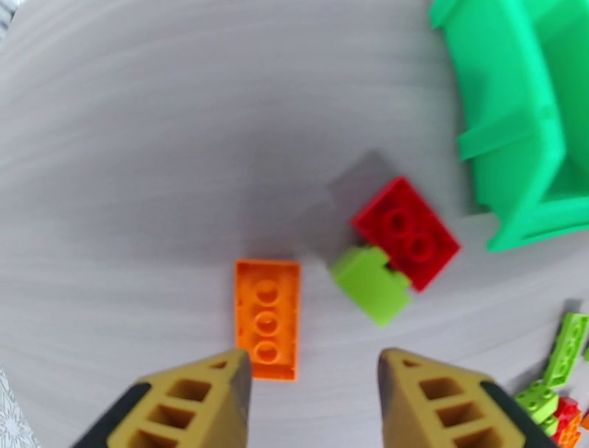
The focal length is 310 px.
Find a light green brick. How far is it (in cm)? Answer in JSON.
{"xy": [372, 284], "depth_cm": 12.8}
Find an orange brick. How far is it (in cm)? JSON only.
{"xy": [267, 317], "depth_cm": 14.7}
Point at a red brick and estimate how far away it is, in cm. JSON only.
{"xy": [405, 232], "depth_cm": 13.9}
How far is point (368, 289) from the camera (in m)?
0.13
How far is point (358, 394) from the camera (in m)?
0.16
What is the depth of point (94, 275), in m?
0.15
